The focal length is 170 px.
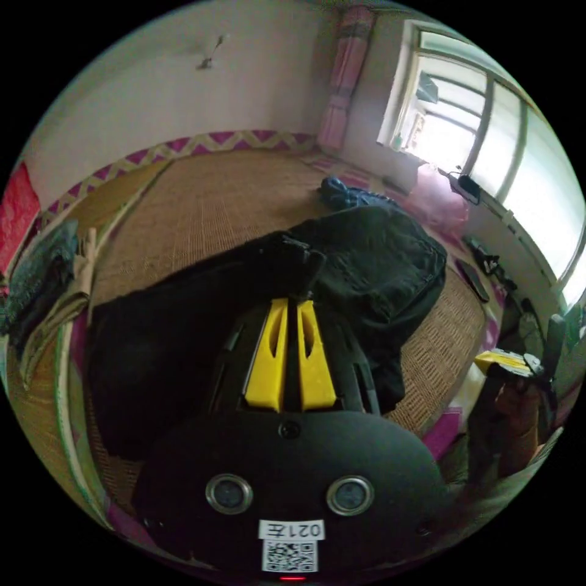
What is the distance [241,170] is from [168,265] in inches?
26.82

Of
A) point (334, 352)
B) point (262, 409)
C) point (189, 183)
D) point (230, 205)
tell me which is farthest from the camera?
point (189, 183)

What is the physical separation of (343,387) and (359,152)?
1.758 meters

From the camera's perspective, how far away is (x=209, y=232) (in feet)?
1.052

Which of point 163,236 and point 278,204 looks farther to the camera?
point 278,204

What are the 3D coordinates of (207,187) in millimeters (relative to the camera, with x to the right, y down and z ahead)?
(-316, -393, 491)

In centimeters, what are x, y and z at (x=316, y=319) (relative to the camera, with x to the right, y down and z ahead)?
(1.2, 1.3, 10.1)

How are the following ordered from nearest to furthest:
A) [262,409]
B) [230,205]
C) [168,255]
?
1. [262,409]
2. [168,255]
3. [230,205]

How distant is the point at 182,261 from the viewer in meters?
0.264

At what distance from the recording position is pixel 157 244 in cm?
28.1

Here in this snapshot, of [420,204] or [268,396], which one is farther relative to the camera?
[420,204]

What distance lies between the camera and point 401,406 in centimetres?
17.2

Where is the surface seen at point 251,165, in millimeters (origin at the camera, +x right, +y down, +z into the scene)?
(-234, -696, 735)

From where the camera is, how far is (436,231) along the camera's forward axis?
22.77 inches

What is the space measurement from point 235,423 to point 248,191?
594 millimetres

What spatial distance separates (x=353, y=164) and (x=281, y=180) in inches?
44.21

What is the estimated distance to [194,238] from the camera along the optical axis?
0.304m

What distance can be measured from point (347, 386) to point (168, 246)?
1.238ft

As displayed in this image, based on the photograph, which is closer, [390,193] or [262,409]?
[262,409]

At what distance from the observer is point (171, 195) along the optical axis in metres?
0.434

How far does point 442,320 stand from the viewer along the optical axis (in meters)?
0.268

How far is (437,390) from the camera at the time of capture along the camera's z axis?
0.186 metres

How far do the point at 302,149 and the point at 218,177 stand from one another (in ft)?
4.549
